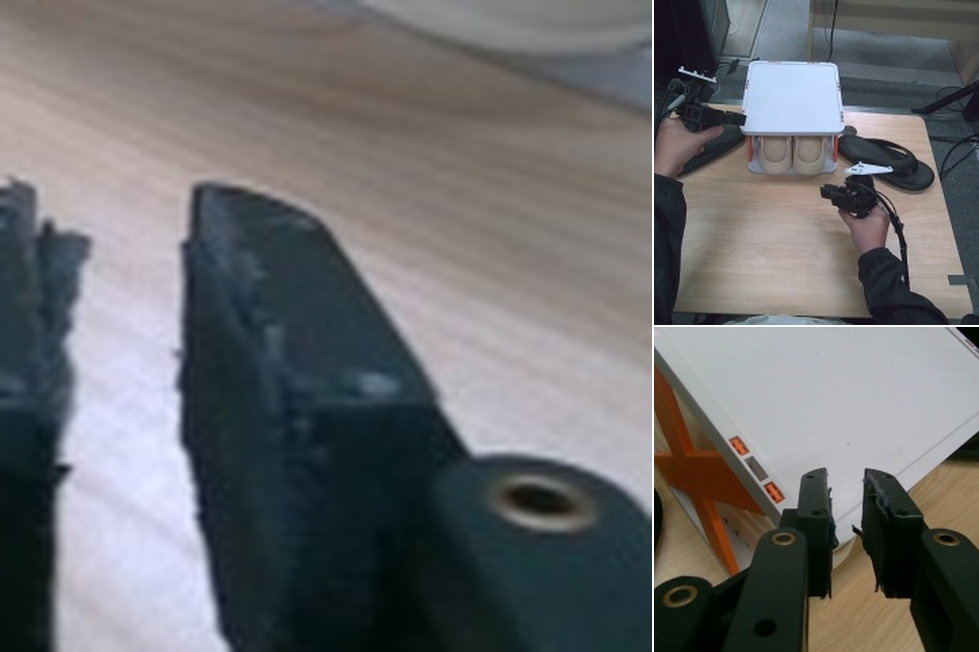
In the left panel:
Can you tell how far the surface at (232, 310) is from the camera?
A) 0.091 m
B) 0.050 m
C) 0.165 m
A
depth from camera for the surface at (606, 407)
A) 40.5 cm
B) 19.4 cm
B
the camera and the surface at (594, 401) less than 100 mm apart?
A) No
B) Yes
A
